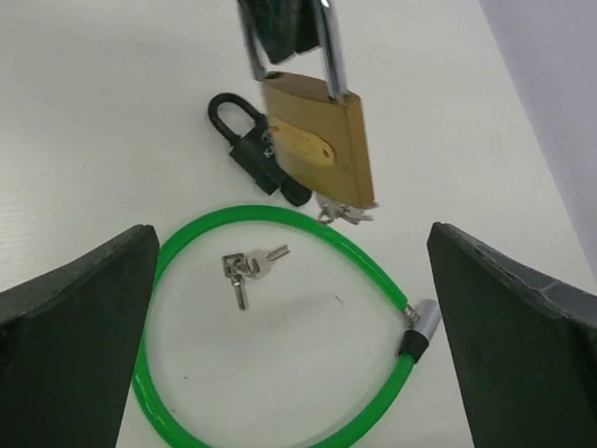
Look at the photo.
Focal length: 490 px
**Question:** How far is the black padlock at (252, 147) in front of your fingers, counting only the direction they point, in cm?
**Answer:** 17.8

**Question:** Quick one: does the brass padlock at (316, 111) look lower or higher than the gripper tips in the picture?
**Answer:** higher

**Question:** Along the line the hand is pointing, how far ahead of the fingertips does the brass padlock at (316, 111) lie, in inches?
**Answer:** 2.6

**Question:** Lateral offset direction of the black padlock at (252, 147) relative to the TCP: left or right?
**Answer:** left

